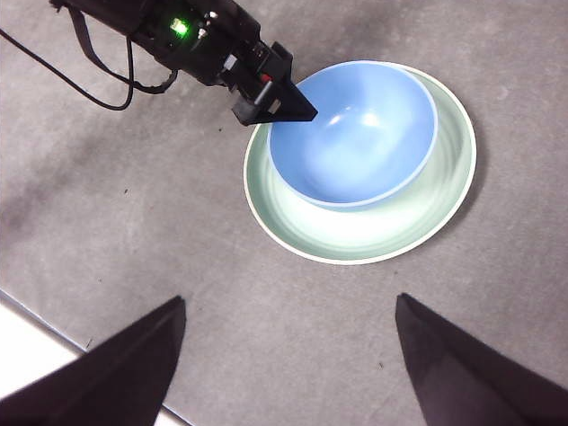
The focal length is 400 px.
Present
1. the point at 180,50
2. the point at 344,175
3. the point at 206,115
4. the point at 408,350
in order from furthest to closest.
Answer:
the point at 206,115
the point at 344,175
the point at 180,50
the point at 408,350

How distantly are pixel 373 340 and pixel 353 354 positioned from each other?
1.9 cm

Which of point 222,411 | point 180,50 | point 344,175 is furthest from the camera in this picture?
point 344,175

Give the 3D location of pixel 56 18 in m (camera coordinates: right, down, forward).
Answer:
(-0.346, -0.296, 0.619)

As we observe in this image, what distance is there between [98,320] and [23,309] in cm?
9.7

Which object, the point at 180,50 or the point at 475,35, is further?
the point at 475,35

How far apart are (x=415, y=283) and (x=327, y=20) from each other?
313 mm

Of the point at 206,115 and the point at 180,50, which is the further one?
the point at 206,115

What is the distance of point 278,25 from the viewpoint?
47.8cm

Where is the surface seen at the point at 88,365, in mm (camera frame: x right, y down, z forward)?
(-40, 31, 84)

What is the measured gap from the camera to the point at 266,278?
0.36 m

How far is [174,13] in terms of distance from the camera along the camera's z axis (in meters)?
0.29

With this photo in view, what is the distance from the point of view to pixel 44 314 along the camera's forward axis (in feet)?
1.35

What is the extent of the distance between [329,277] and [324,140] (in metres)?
0.13

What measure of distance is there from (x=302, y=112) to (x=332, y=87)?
1.57 inches

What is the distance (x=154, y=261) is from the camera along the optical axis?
0.40 metres

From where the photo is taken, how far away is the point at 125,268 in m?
0.40

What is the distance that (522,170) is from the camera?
33.1cm

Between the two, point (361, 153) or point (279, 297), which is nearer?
point (279, 297)

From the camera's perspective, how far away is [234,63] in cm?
31.4

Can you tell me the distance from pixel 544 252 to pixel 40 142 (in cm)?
55.5

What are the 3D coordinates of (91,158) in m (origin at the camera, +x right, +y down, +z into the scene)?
(-0.224, -0.063, 0.477)

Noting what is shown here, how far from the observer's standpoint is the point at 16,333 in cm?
41.1
